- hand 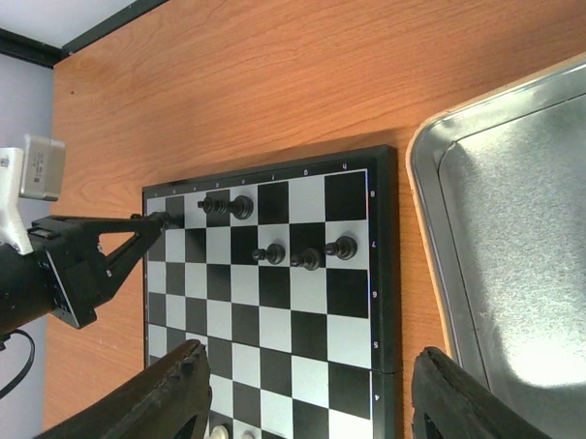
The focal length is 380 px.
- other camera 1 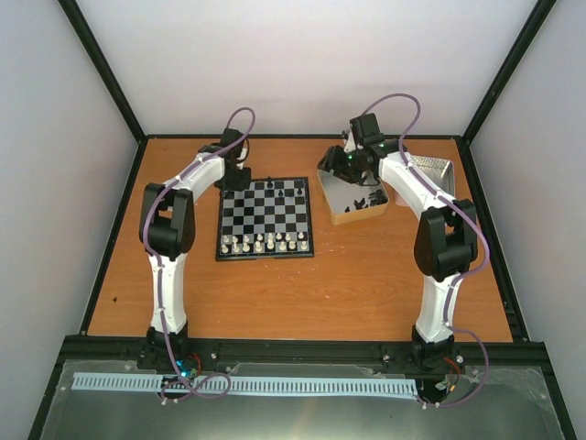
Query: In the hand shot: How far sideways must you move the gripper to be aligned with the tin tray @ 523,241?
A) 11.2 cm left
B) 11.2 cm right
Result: B
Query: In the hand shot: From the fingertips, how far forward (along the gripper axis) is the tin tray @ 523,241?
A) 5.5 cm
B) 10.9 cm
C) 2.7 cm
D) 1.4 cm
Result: B
